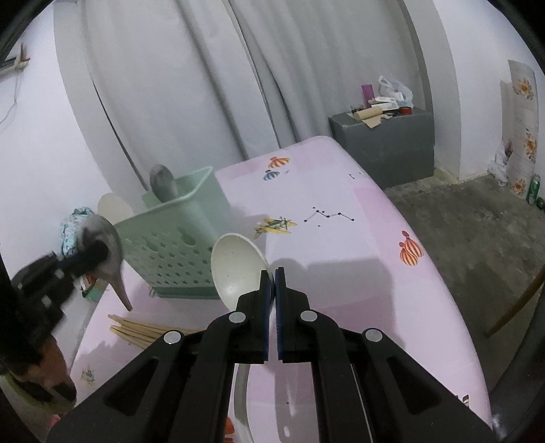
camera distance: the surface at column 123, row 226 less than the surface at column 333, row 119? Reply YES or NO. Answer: YES
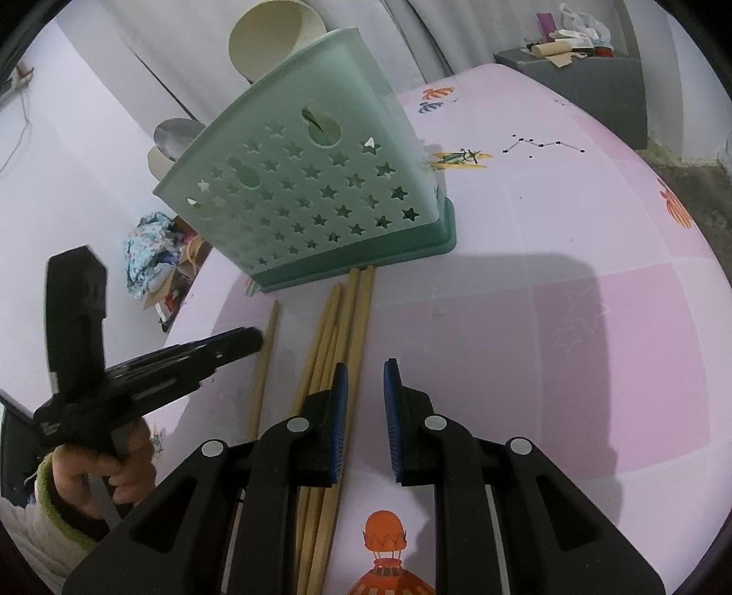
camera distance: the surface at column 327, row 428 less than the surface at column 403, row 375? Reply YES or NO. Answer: YES
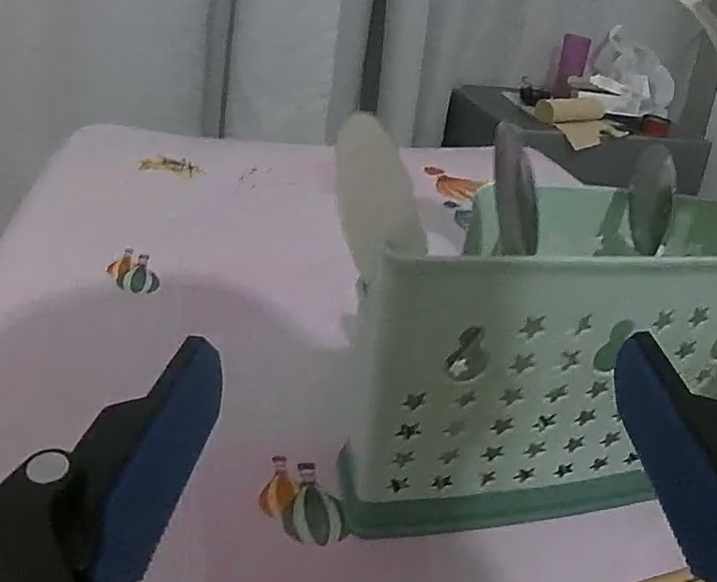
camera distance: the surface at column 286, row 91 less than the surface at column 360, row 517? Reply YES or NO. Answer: NO
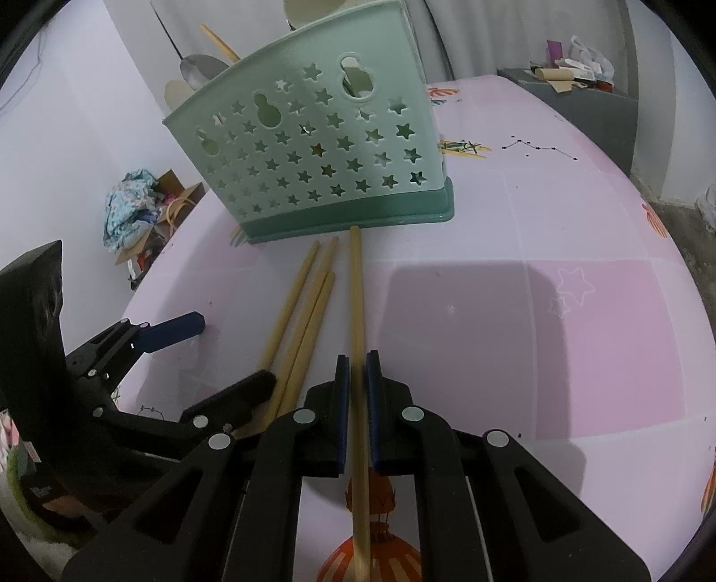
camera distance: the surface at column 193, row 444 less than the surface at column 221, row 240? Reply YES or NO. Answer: YES
